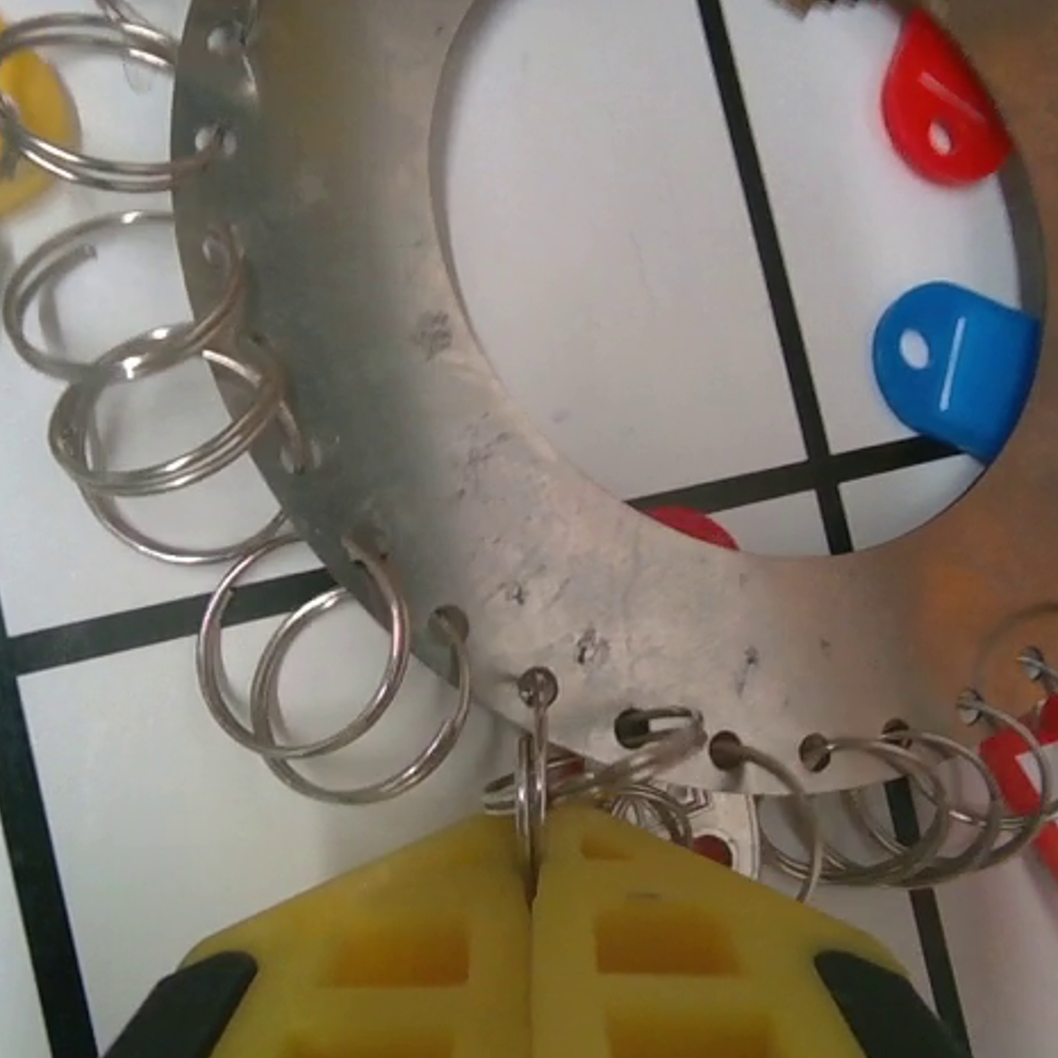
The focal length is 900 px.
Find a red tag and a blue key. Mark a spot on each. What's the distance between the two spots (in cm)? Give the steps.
Red tag: at (945, 121), depth ≈ 12.8 cm
Blue key: at (954, 353), depth ≈ 12.2 cm
Offset in the image plane ≈ 3.5 cm
Depth offset = 12.8 - 12.2 = 0.6 cm
Straight-line distance = √(offset in the image plane² + depth offset²) = √(3.5² + 0.6²) = 3.6 cm
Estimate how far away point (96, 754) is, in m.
0.089
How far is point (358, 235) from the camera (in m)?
0.101
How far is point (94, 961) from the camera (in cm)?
8.8
